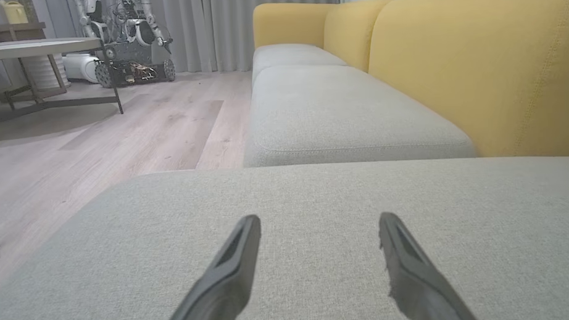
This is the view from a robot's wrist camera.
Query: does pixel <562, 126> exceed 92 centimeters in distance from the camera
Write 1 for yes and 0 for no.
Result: 0
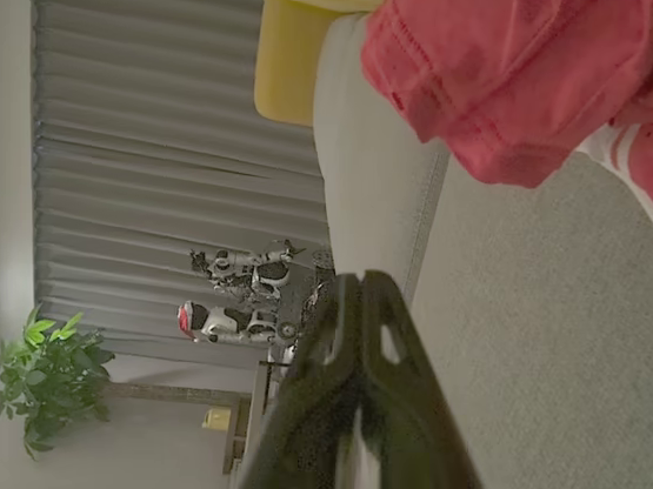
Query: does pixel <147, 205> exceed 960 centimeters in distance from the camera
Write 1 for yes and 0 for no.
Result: 0
